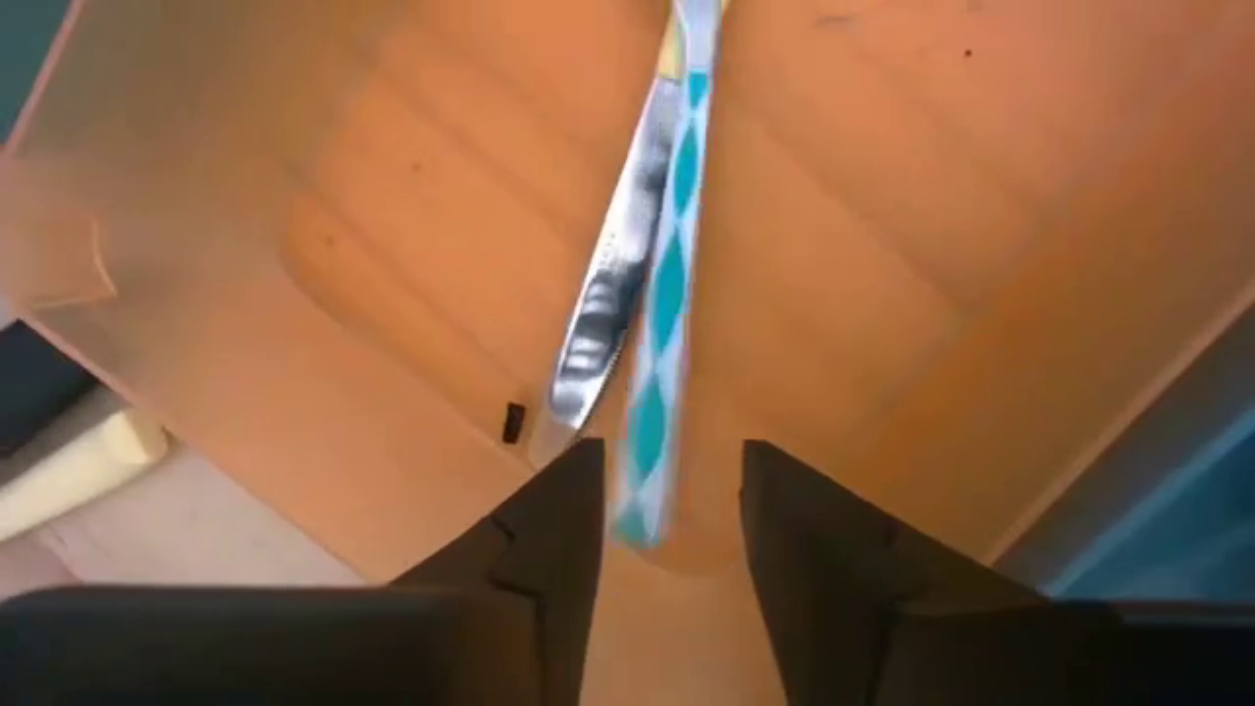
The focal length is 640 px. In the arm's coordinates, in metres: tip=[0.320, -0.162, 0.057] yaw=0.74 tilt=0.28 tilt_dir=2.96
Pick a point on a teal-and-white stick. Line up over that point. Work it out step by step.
Teal-and-white stick: at (665, 324)
Spot straight below the gripper: (703, 394)
Gap right in the image ≈ -0.009 m
Gap up in the image ≈ 0.019 m
Image right, in the arm's axes = (cos(yaw), sin(yaw)) = (cos(0.74), sin(0.74)) = (0.738, 0.674)
Image up, in the arm's axes = (-sin(yaw), cos(yaw)) = (-0.674, 0.738)
Move = gap right · image right + gap up · image up = -0.009 · (0.738, 0.674) + 0.019 · (-0.674, 0.738) = (-0.019, 0.008) m
New position = tip + move = (0.320, -0.162) + (-0.019, 0.008) = (0.301, -0.154) m
Distance to move = √((-0.019)² + 0.008²) = 0.021 m
Lined up to begin with (within 0.02 m)? 0.021 ≥ 0.02, so no
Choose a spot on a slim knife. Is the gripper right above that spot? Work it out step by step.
Slim knife: at (612, 295)
Spot straight below the gripper: (703, 394)
Gap right in the image ≈ -0.025 m
Gap up in the image ≈ 0.026 m
Image right, in the arm's axes = (cos(yaw), sin(yaw)) = (cos(0.74), sin(0.74)) = (0.738, 0.674)
Image up, in the arm's axes = (-sin(yaw), cos(yaw)) = (-0.674, 0.738)
Move = gap right · image right + gap up · image up = -0.025 · (0.738, 0.674) + 0.026 · (-0.674, 0.738) = (-0.036, 0.002) m
New position = tip + move = (0.320, -0.162) + (-0.036, 0.002) = (0.284, -0.160) m
Distance to move = √((-0.036)² + 0.002²) = 0.036 m
Lined up (within 0.02 m)? 0.036 ≥ 0.02, so no
